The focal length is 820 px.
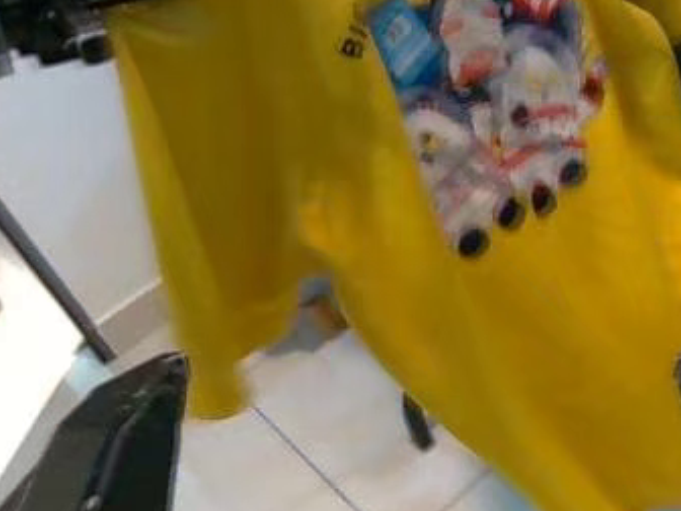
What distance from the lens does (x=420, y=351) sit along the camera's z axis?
0.440 meters

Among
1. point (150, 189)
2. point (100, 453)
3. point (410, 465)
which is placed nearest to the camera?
point (100, 453)

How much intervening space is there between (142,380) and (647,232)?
0.470 m

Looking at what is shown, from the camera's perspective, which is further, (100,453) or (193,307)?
(193,307)

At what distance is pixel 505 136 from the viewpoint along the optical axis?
0.473m

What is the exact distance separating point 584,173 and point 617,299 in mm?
82

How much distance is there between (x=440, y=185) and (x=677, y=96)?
173mm

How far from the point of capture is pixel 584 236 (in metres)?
0.501

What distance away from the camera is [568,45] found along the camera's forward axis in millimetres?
483

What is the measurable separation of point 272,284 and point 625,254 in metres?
0.224

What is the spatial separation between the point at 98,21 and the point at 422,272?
0.195 m

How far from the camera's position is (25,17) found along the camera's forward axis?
0.326 m

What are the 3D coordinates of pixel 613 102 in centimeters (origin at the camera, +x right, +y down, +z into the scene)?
(16.7, -9.4, 50.6)

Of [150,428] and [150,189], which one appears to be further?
[150,189]

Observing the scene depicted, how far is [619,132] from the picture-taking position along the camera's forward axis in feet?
1.677

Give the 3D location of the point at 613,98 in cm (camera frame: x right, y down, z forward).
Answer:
(16.7, -9.6, 50.6)

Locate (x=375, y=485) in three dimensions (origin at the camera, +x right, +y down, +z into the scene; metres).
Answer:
(0.046, 0.316, 1.128)

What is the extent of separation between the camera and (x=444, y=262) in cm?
43.4

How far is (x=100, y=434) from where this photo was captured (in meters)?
0.089

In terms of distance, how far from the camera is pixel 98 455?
3.38 inches

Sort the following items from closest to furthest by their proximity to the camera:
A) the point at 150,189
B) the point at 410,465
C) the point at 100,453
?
the point at 100,453 → the point at 150,189 → the point at 410,465

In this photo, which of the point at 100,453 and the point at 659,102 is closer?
the point at 100,453

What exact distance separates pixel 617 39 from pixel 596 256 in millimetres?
131
